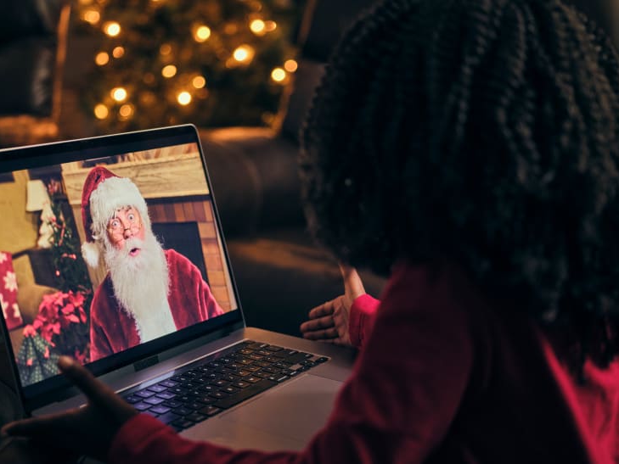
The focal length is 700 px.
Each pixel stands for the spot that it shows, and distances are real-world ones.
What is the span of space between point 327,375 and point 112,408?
0.27m

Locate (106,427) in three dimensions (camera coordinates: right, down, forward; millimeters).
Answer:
(-164, 158, 563)

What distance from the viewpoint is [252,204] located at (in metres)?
1.66

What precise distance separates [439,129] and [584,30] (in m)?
0.18

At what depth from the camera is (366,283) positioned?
1.20 metres

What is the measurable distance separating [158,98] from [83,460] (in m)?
2.58

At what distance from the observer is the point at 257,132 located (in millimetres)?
1903

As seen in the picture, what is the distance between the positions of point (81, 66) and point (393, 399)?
3618 millimetres

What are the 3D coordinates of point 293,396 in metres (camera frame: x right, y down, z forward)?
(-0.02, 0.17, 0.71)

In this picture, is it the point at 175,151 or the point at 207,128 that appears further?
the point at 207,128

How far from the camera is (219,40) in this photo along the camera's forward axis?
2976 mm

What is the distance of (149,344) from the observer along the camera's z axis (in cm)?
76

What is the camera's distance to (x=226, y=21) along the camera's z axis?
9.85 ft

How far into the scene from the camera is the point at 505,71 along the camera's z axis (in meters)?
0.49

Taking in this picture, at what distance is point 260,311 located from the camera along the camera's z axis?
4.44 ft

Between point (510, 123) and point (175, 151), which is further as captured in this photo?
point (175, 151)

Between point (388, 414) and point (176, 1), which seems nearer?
point (388, 414)

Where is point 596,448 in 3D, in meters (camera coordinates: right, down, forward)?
(0.23, 0.17, 0.57)

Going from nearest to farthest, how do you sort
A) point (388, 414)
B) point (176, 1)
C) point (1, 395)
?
point (388, 414) → point (1, 395) → point (176, 1)

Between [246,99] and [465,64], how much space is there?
8.64ft

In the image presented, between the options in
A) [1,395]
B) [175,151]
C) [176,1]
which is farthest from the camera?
[176,1]

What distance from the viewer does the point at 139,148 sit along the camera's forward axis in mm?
820

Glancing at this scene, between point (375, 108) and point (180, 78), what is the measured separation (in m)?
2.60
